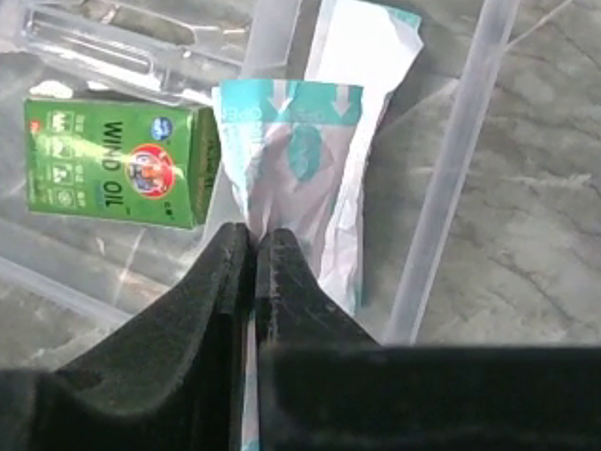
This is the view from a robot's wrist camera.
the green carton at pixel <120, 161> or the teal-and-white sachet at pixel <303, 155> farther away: the green carton
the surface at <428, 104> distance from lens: 0.196 metres
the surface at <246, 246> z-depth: 0.130 metres
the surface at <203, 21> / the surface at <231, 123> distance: 0.075 metres
